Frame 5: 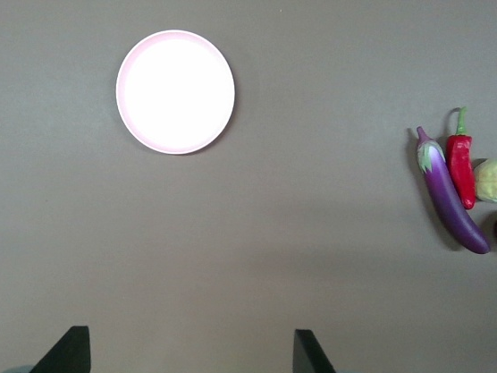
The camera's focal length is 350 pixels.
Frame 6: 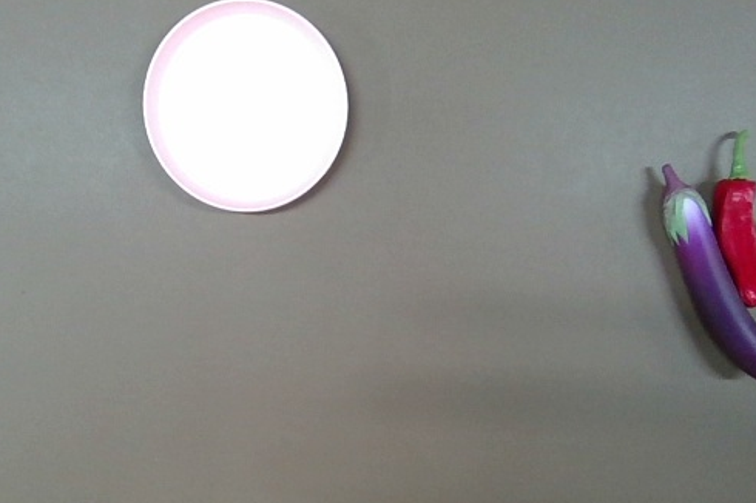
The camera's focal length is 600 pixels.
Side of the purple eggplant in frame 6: right.
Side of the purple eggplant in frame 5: right.
